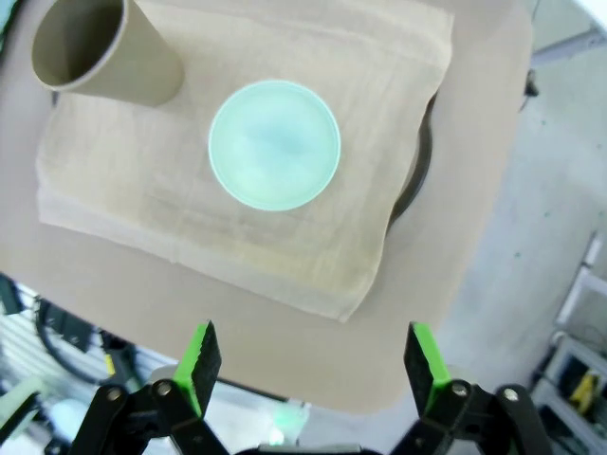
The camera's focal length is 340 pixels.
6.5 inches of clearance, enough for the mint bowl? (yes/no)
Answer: Yes.
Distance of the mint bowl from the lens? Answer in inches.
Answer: About 11.9 inches.
